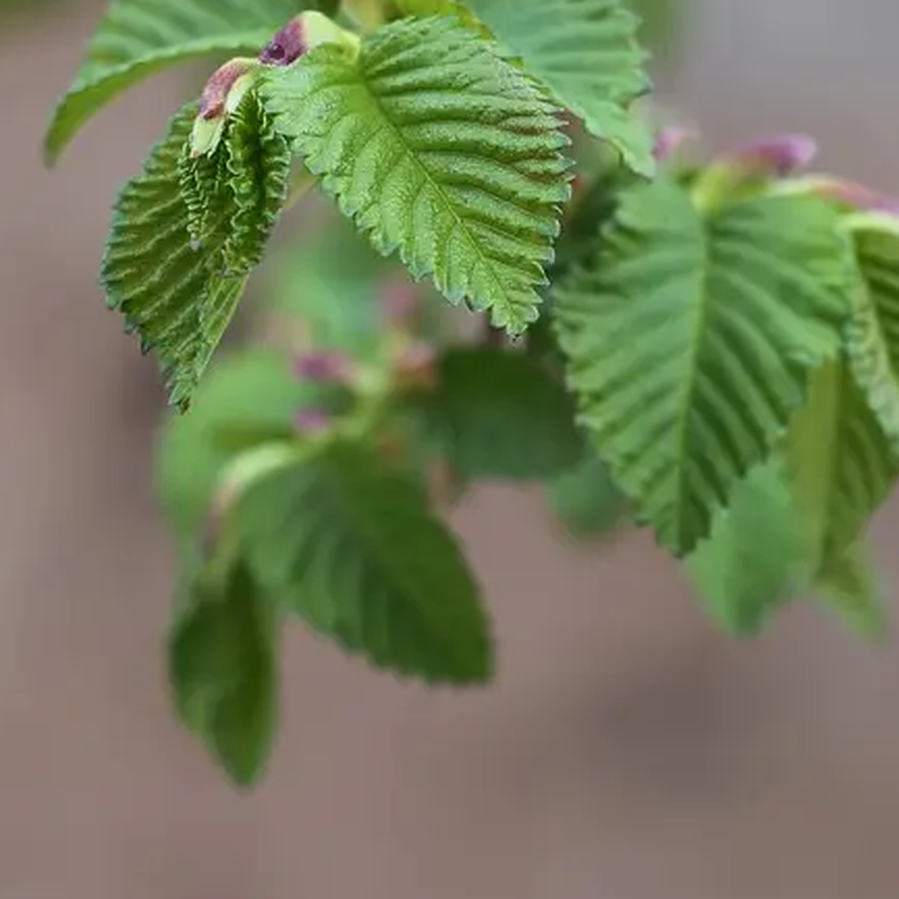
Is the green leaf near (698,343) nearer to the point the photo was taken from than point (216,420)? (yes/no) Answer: Yes.
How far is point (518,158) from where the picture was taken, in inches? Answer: 8.4 inches.
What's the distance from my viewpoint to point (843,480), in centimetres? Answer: 24.7 centimetres.
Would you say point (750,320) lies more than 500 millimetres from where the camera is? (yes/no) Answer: No.
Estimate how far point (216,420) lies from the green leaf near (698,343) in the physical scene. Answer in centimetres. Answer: 7.3 centimetres.
